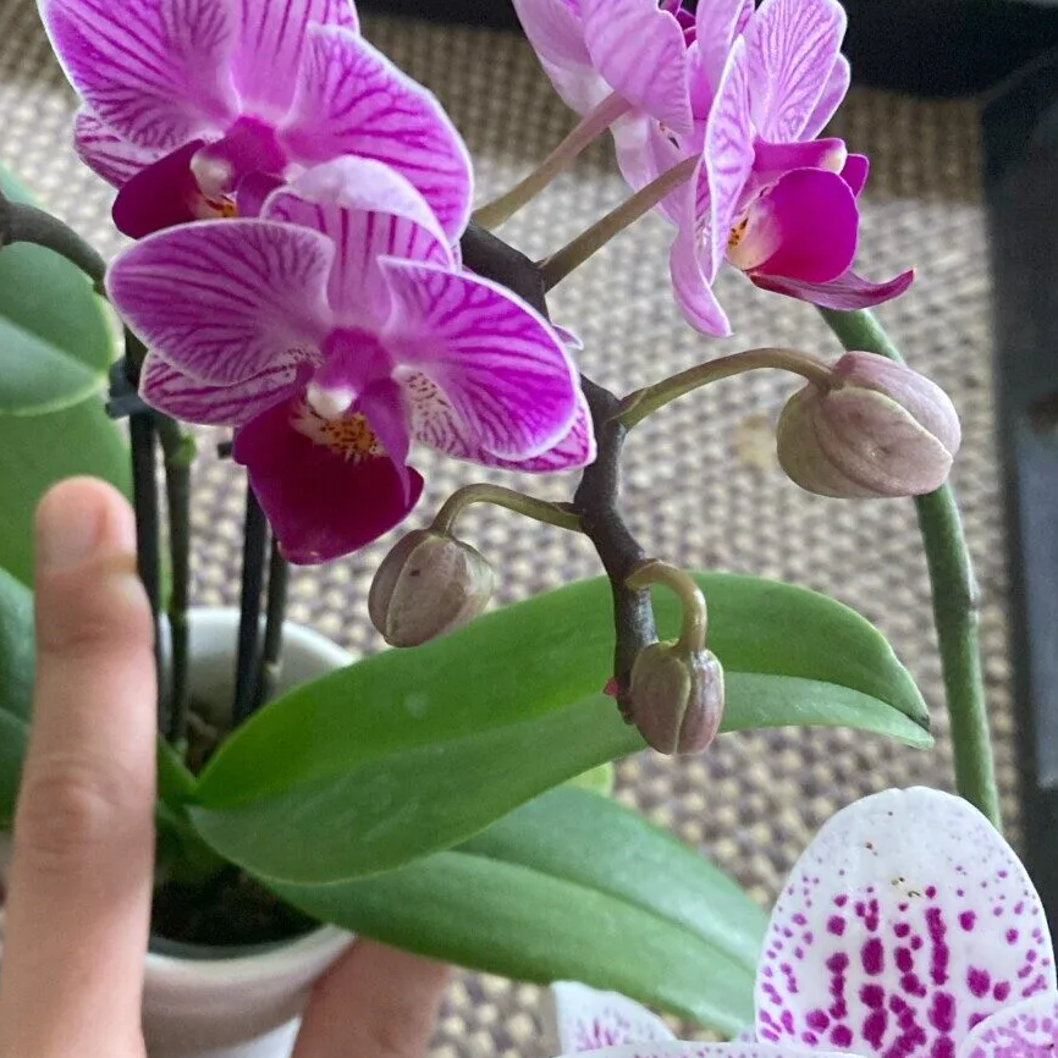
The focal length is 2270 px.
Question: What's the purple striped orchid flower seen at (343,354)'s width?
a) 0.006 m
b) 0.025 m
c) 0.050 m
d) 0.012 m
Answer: c)

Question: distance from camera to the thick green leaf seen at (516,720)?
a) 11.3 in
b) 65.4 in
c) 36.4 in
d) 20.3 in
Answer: a)

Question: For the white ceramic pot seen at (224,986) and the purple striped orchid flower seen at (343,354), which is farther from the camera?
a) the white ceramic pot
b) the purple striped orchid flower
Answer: a)

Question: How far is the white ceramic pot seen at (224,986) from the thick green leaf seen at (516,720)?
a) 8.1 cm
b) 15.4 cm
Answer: a)

